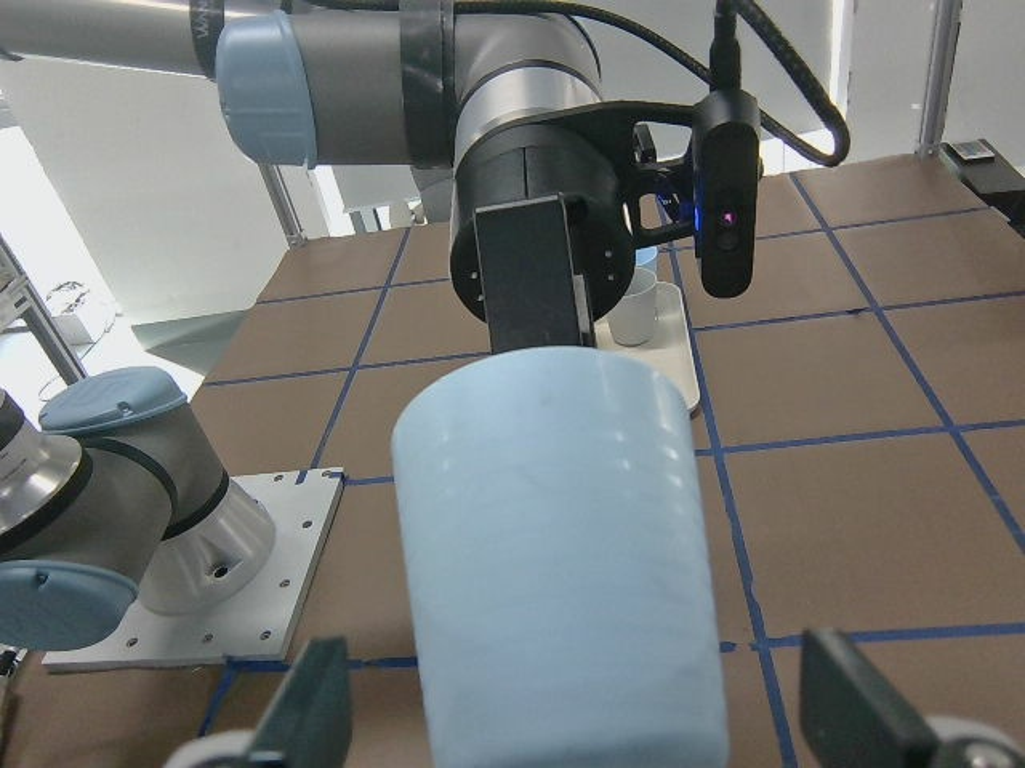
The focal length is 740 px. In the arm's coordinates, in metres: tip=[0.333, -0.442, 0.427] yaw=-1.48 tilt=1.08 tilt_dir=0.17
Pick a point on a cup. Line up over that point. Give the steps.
Cup: pixel (553, 543)
Going straight down, the gripper lands: below the image
Offset right in the image ≈ 0.000 m
Offset up in the image ≈ 0.005 m
Image right, in the arm's axes = (cos(yaw), sin(yaw)) = (cos(-1.48), sin(-1.48)) = (0.091, -0.996)
Image up, in the arm's axes = (-sin(yaw), cos(yaw)) = (0.996, 0.091)
Move = offset right × image right + offset up × image up = 0.000 × (0.091, -0.996) + 0.005 × (0.996, 0.091) = (0.005, 0.000) m
New position = tip + move = (0.333, -0.442) + (0.005, 0.000) = (0.338, -0.442) m
Length of the move = √(0.005² + 0.000²) = 0.005 m
Lined up to begin with (within 0.02 m)? 0.005 < 0.02, so yes
